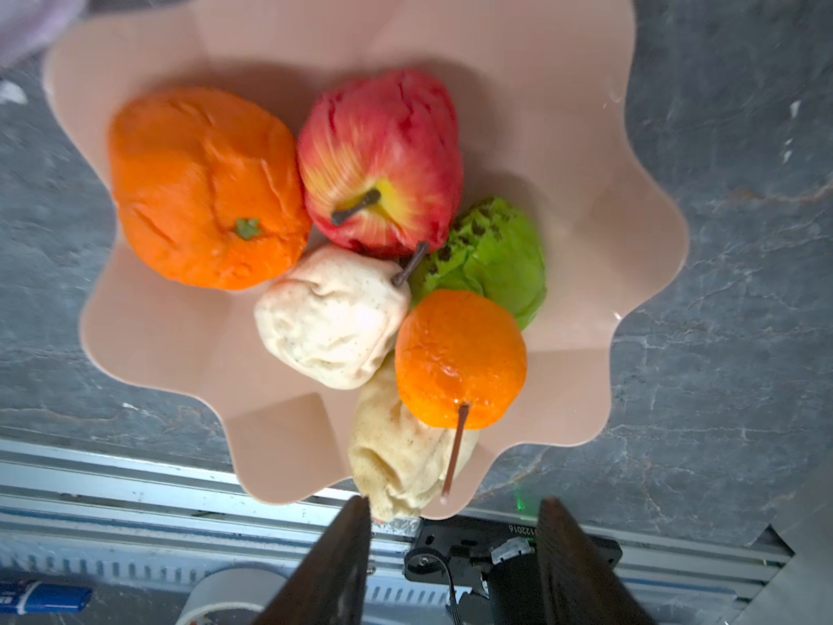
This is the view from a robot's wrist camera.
1. If the red apple at <378, 144> were picked up and set down right beside the tape roll at <236, 589>, would it have moved mostly away from the camera or toward the camera?
away from the camera
2. Were the tape roll at <236, 589> swapped with the orange at <462, 348>, would the tape roll at <236, 589> move toward the right side of the frame?
yes
3. Of the statements the orange at <462, 348> is nearer or the tape roll at <236, 589> is nearer, regarding closeness to the lens, which one holds?
the orange is nearer
4. If the wrist camera were rolled a full turn about its viewing axis before the shot, which side of the red apple at <378, 144> would the tape roll at <236, 589> appear on, right or left?
left
